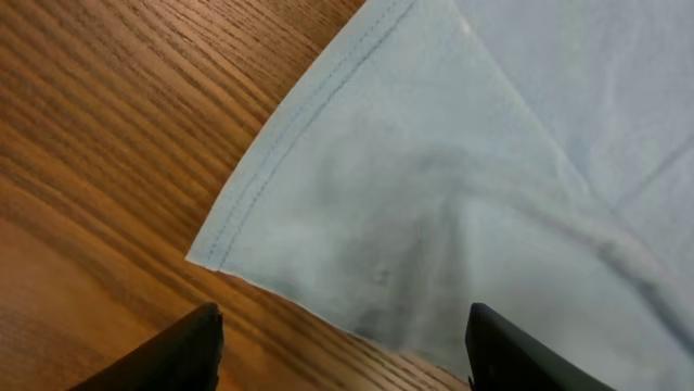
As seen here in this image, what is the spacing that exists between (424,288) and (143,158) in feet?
0.479

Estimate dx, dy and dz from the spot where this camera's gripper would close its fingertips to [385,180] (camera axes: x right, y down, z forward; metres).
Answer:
(0.019, -0.041, 0.069)

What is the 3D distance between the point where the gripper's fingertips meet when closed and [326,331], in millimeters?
95

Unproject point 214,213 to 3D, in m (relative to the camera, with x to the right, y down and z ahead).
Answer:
(-0.061, 0.008, 0.159)

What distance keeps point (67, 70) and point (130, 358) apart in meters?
0.130

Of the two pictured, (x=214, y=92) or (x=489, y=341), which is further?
(x=214, y=92)

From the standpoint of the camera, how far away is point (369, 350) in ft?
0.619

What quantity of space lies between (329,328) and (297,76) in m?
0.124

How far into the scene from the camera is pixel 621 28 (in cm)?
15.9

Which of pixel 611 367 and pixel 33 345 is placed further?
pixel 611 367

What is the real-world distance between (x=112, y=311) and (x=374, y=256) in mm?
128

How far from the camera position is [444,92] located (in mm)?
157

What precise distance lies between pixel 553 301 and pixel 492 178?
0.275 ft

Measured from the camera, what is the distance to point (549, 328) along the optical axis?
19.9cm

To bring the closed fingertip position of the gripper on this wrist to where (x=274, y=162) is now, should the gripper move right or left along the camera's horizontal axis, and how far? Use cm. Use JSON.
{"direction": "left", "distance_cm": 3.1}

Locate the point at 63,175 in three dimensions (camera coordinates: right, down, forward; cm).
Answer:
(-12.1, -0.9, 14.8)

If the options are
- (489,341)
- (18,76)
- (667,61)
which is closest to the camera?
(489,341)

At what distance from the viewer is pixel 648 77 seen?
0.167 meters

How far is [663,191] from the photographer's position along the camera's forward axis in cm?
18.4

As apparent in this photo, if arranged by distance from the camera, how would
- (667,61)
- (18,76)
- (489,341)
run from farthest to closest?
(667,61) → (18,76) → (489,341)

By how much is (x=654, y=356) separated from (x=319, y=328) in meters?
0.208

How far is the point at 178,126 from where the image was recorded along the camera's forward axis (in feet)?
0.485

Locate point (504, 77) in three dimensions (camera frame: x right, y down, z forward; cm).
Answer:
(7.1, -5.4, 15.9)

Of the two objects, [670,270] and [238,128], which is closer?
[238,128]

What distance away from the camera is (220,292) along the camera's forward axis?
0.170 metres

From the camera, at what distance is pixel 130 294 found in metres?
0.165

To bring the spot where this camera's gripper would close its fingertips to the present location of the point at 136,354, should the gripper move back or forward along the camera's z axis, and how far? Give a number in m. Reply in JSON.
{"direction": "back", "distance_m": 0.030}
